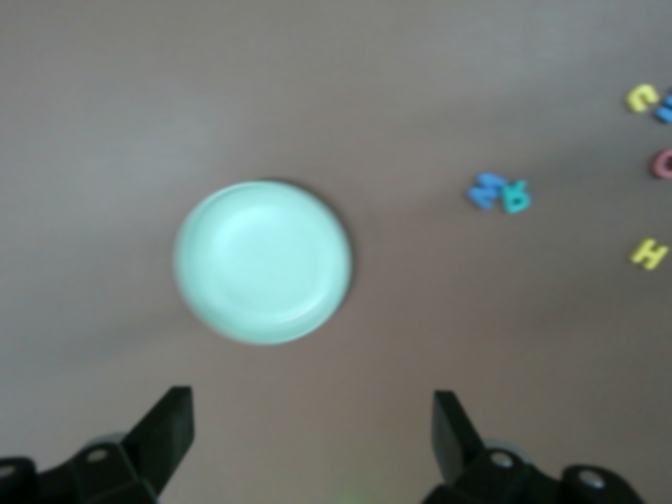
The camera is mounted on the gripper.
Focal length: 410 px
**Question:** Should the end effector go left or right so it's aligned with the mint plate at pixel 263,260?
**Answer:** left

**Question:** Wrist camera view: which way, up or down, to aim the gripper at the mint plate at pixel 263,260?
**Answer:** up

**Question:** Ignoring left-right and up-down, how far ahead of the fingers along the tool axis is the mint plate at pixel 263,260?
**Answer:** 33.9 cm

